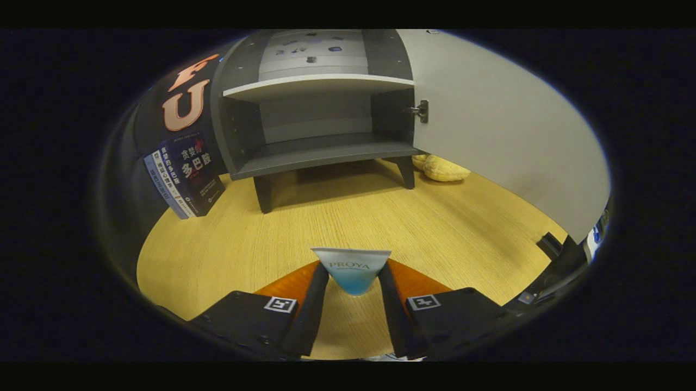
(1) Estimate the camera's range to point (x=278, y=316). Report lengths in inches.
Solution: 2.4in
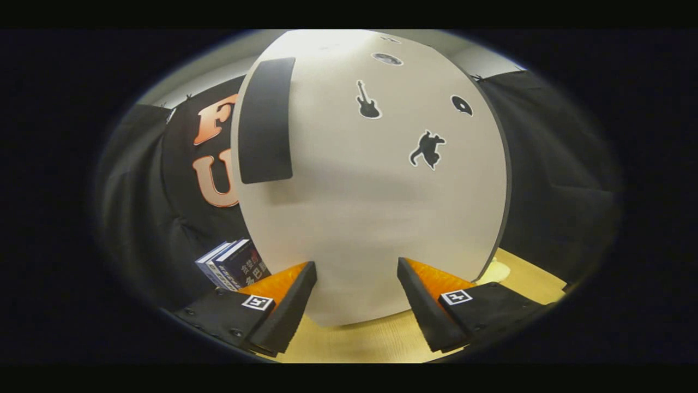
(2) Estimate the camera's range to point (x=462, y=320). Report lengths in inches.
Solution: 2.0in
